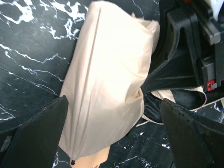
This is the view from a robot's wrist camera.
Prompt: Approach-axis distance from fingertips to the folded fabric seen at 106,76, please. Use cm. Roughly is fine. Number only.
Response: 1

